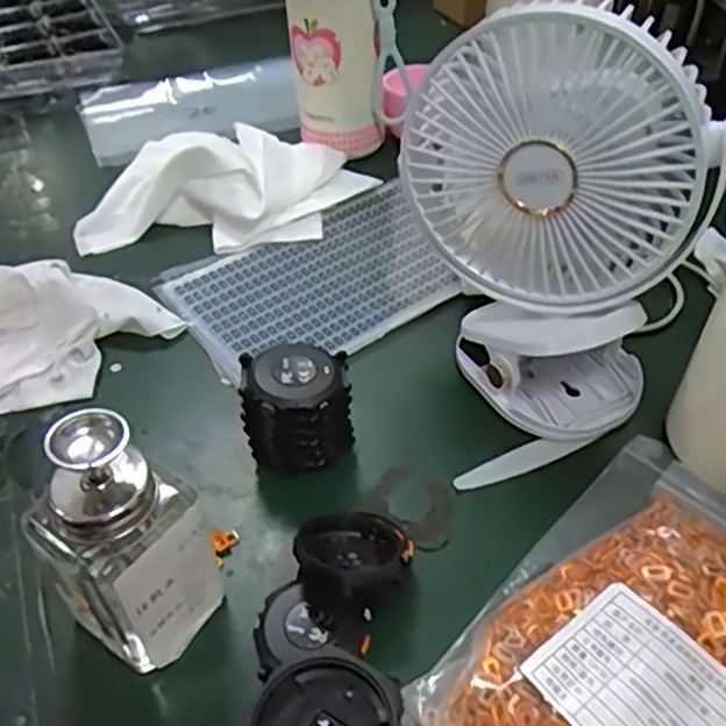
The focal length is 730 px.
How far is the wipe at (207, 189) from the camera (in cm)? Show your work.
Edge pixels: (74, 228), (381, 181)
Physical size ≈ 24.0 cm
Apparent size = √((381 - 74)² + (228 - 181)²) = 311 px
Distance = focal length × physical size / apparent size = 730 × 24.0 / 311 = 56.3 cm
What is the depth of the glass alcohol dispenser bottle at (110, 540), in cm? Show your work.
Edge pixels: (45, 433), (217, 610)
Physical size ≈ 9.7 cm
Apparent size = √((217 - 45)² + (610 - 433)²) = 247 px
Distance = focal length × physical size / apparent size = 730 × 9.7 / 247 = 28.7 cm
